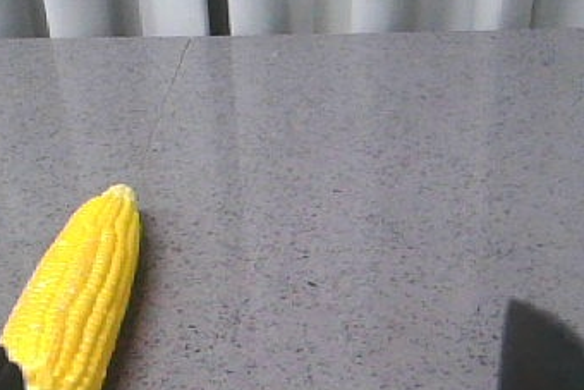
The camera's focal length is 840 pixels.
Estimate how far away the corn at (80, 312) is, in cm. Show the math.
Real size ≈ 4.8 cm
Endpoints: (20, 294), (119, 324)
Size in pixels = sqrt((119 - 20)^2 + (324 - 294)^2) = 103 px
Depth = focal length * real size / size in pixels = 840 * 4.8 / 103 = 39.1 cm
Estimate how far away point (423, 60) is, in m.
0.71
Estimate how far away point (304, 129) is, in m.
0.62
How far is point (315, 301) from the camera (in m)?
0.45
